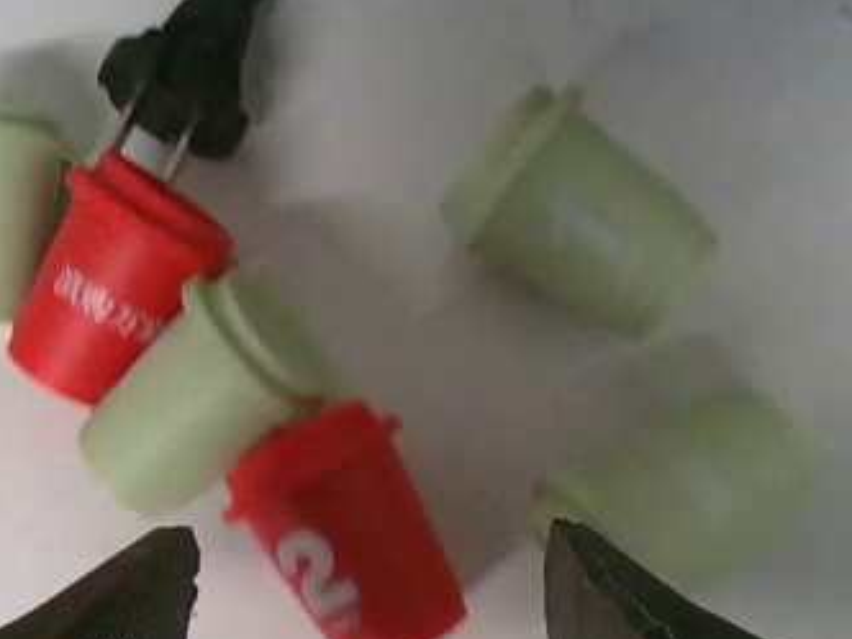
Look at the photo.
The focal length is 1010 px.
Q: Of the red capsule at (342,532) or the black plug, which would a left-moving sweep hit last?
A: The black plug
Q: Suppose the mint capsule at (196,388) gets packed so it sits right over the red capsule at (342,532). In the photo, does the mint capsule at (196,388) move left or right?
A: Right
Q: Which side of centre would the black plug appear on in a copy of this photo wrongly mirrored left-to-right twice, left or right?
A: Left
